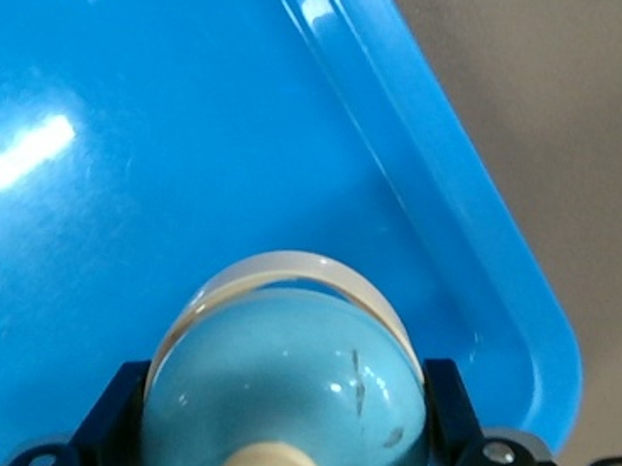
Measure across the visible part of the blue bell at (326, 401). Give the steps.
Real size ≈ 5.5 cm
Edge pixels: (144, 401), (425, 401)
Apparent size = 425 - 144 = 281 px
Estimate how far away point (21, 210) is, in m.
0.208
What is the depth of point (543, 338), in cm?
18.3
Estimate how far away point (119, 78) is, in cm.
20.2
